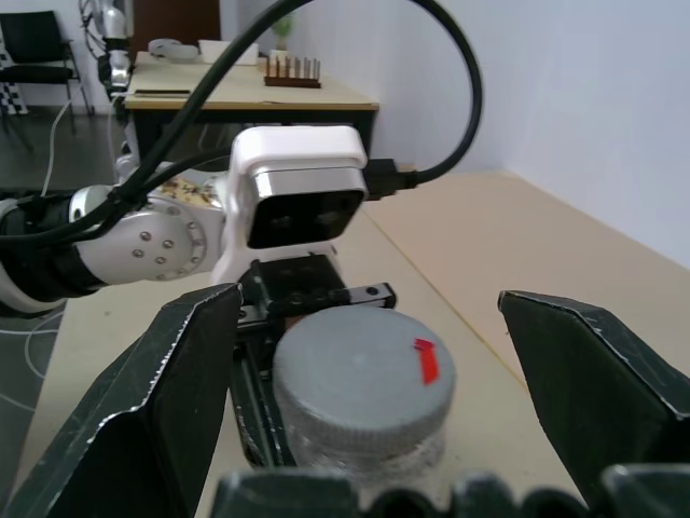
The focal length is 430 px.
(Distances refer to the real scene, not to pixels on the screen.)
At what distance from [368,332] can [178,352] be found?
0.254 feet

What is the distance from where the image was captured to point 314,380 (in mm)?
113

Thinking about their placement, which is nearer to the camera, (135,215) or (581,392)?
(581,392)

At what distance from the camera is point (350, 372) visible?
0.116m

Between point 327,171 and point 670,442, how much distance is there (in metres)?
0.122

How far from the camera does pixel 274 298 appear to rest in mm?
167

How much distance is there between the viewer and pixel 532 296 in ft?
0.302

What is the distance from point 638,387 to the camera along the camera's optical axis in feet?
0.199

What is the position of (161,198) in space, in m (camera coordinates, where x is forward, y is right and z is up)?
(0.226, -0.095, 0.032)

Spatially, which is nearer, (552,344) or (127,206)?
(552,344)

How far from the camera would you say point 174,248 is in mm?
238

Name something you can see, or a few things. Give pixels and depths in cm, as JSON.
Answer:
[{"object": "lid", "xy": [361, 372], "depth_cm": 11.6}]

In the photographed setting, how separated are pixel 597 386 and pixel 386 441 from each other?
52mm

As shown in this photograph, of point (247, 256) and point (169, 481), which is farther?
point (247, 256)

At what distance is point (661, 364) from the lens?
0.063 meters

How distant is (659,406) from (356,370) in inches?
2.80

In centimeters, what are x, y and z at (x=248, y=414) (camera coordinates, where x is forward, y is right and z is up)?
(16.0, -3.4, -5.9)

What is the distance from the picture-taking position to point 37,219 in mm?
232
